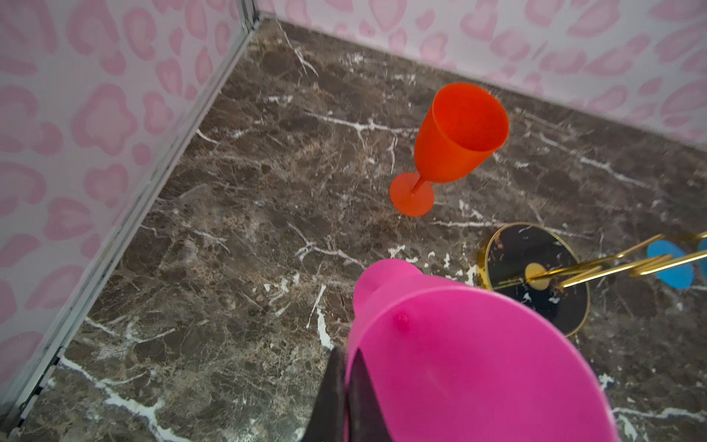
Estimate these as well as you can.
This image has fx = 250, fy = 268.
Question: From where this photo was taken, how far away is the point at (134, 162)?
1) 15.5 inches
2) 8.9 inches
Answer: 1

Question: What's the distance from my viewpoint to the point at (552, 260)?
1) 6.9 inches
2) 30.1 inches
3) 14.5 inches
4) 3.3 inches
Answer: 3

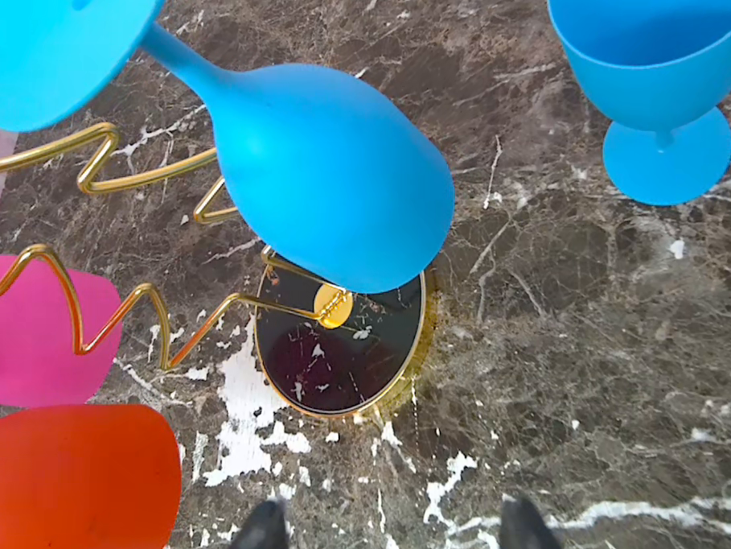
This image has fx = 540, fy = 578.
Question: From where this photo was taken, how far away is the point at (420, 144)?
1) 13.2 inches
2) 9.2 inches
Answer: 2

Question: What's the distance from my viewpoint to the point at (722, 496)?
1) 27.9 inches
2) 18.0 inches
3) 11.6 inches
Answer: 3

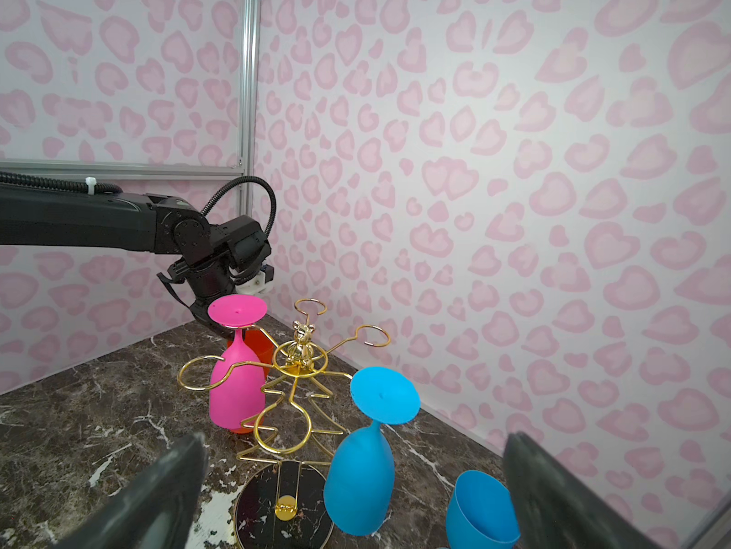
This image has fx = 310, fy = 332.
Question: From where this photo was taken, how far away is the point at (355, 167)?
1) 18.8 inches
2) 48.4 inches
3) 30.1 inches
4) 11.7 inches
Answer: 3

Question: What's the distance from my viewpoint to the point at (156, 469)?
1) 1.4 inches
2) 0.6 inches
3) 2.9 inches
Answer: 3

